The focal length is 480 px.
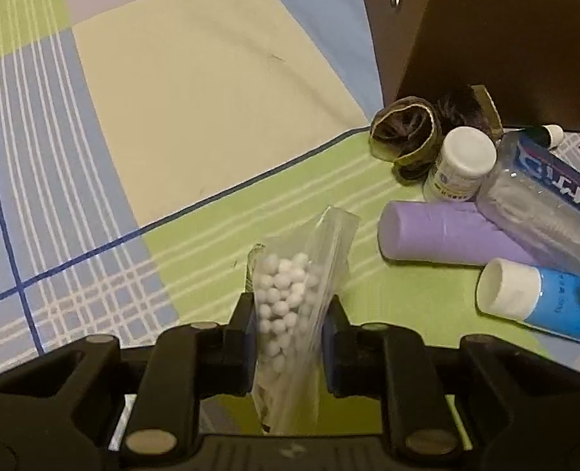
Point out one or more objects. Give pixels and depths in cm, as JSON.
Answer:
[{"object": "white bottle", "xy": [460, 164], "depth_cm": 21.3}, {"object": "brown box", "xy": [559, 56], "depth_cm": 21.6}, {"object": "blue tube", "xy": [566, 301], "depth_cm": 20.6}, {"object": "dark scrunchie", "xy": [404, 129], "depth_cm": 24.1}, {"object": "blue label", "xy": [573, 186], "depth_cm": 21.5}, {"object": "purple tube", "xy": [439, 235], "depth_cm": 21.9}]

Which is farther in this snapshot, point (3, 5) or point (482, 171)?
point (3, 5)

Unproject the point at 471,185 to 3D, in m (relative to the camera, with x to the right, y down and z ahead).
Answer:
(0.088, -0.023, 0.221)

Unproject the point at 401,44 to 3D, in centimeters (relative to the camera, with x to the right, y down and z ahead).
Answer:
(5.9, -9.9, 23.2)

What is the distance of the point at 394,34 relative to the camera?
24.5 cm

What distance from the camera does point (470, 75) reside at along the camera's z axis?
0.234 m

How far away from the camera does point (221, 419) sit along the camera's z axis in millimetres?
203

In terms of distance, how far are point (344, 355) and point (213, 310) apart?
12.7cm

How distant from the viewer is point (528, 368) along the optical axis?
0.083 meters

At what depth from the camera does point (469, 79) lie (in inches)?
9.34

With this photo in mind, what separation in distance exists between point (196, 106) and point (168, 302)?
0.384 ft

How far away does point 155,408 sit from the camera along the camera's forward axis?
0.070 m

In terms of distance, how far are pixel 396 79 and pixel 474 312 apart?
0.131 m

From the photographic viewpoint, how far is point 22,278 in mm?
222

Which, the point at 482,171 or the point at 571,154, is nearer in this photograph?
the point at 482,171

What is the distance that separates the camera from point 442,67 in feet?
0.754

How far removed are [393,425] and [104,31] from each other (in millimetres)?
312

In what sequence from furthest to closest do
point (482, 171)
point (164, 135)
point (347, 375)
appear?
point (164, 135) → point (482, 171) → point (347, 375)
